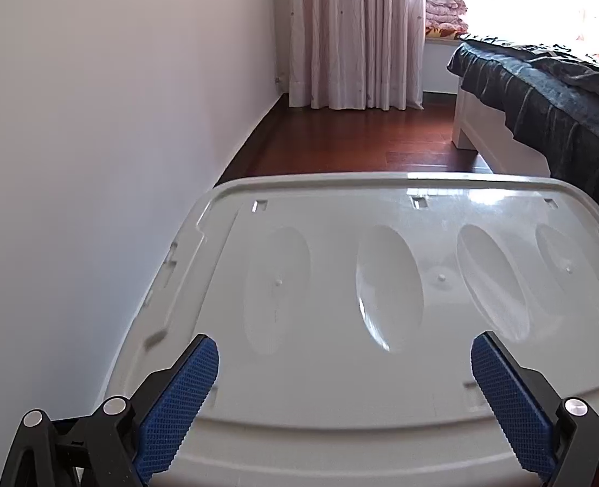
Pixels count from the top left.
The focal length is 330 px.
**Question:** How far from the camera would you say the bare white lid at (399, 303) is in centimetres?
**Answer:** About 31.3 cm.

